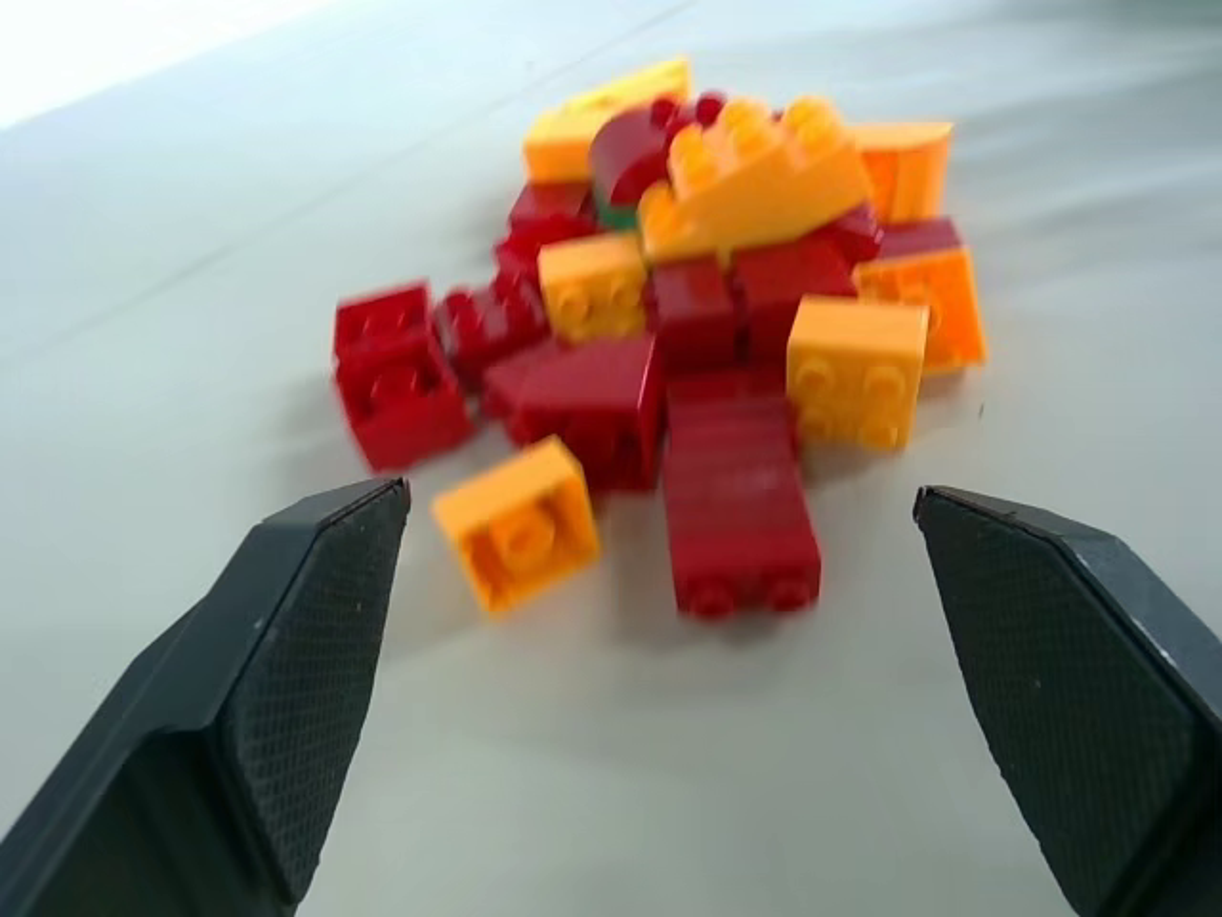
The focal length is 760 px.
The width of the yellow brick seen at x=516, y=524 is 29 mm.
